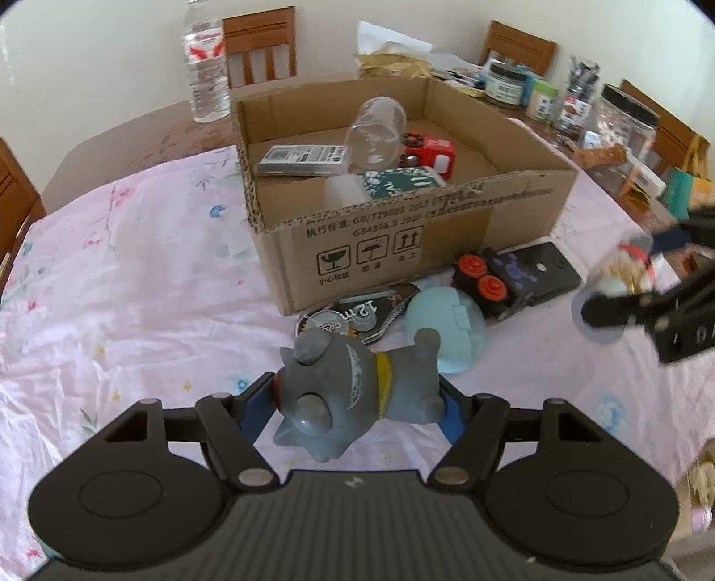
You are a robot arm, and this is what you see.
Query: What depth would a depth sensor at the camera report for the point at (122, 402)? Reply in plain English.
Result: The camera is 6.7 inches from the point at (122, 402).
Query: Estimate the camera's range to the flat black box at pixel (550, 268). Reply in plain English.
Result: Looks like 9.4 inches.
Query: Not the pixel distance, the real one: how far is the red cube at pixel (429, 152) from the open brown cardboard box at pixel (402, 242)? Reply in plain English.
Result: My estimate is 4.7 inches.
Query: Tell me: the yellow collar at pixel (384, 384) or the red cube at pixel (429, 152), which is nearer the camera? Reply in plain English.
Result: Closer: the yellow collar
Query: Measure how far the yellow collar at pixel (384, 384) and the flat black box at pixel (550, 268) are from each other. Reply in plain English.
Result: They're about 7.8 inches apart.
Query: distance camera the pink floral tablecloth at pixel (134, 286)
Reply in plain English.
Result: About 8.9 inches from the camera.
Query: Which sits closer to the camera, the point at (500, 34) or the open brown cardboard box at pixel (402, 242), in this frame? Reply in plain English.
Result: The open brown cardboard box at pixel (402, 242), by the look of it.
